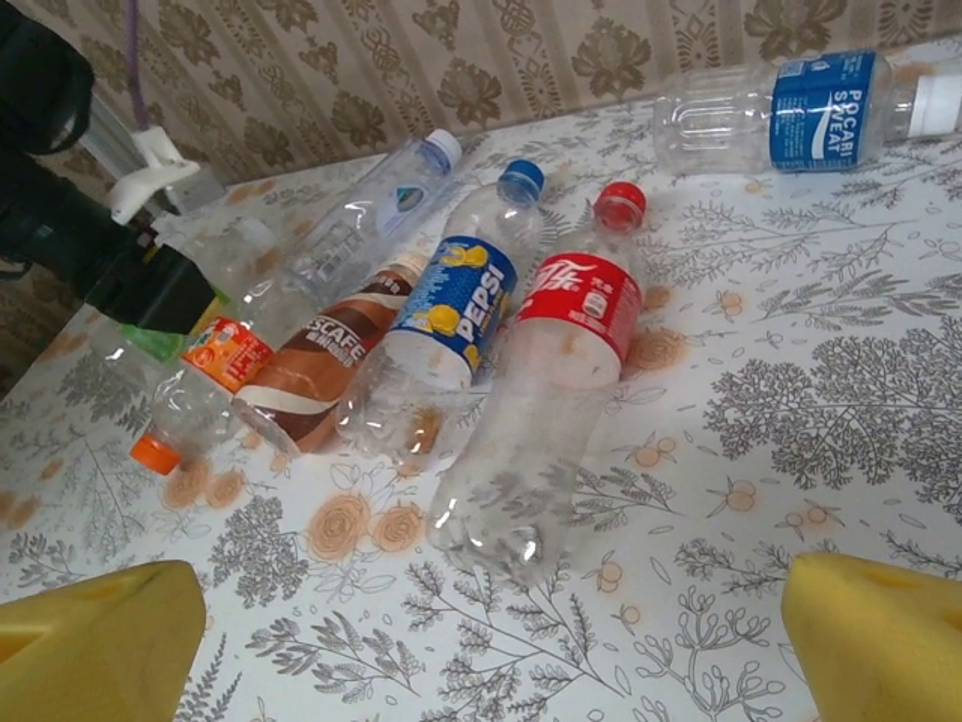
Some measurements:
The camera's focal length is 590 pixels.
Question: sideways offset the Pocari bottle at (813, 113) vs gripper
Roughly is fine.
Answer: right 184 millimetres

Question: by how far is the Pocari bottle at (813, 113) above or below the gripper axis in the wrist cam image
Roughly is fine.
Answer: up 59 millimetres

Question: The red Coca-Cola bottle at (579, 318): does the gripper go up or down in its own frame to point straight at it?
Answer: down

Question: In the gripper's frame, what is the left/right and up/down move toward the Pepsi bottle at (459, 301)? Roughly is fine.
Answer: left 14 millimetres, then down 39 millimetres

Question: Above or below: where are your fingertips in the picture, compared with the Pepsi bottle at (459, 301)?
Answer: below

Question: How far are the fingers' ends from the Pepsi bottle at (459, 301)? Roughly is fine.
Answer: approx. 250 millimetres

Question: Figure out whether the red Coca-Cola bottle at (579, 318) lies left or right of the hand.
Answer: right

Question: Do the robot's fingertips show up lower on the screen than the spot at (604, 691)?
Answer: no

